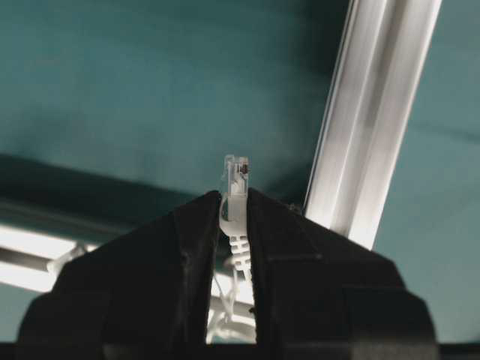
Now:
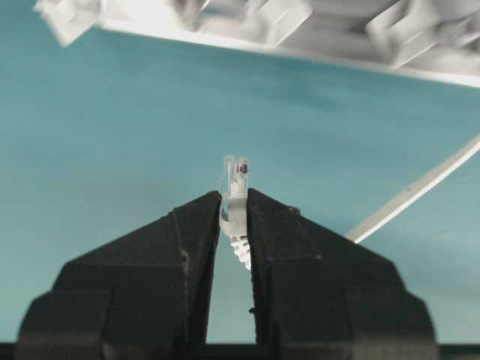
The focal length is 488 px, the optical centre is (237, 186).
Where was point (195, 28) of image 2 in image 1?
out of view
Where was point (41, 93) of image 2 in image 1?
out of view
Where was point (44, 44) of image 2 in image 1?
out of view
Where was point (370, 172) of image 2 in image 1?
out of view
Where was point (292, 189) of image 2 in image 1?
out of view
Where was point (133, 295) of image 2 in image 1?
on the gripper
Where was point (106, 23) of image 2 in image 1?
out of view
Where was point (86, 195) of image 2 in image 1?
out of view
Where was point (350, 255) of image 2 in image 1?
on the gripper
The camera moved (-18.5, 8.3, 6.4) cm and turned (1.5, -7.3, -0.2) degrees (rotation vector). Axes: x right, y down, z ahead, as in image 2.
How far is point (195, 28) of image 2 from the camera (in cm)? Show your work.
Same point in image 1: out of view, so can't triangulate
Depth ~ 20.0 cm
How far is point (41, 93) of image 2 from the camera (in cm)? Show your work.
Same point in image 1: out of view, so can't triangulate
Depth ~ 26.2 cm
